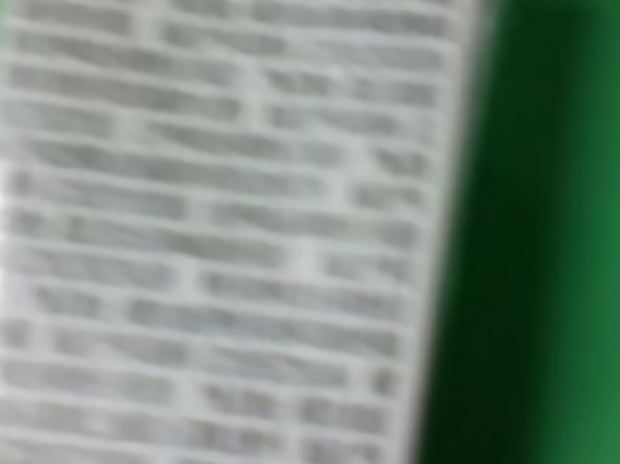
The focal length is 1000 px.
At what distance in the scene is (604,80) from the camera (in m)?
0.144

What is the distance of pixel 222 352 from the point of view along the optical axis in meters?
0.078

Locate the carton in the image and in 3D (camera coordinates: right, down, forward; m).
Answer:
(222,228), at (-0.007, 0.000, 0.080)

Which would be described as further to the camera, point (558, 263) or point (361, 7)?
point (558, 263)

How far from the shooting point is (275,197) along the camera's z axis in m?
0.080

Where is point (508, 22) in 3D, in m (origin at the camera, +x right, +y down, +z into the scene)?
(0.029, -0.031, 0.145)

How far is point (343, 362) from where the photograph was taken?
0.078 meters

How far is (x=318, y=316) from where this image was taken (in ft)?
0.259

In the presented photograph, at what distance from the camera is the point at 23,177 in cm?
8.1

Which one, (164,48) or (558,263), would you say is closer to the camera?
(164,48)

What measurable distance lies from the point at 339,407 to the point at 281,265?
0.012 metres

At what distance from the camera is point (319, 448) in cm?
7.7

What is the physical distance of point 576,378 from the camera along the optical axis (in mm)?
138

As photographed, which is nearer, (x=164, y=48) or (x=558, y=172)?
(x=164, y=48)

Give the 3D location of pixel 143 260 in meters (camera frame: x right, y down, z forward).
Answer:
(-0.013, 0.002, 0.080)
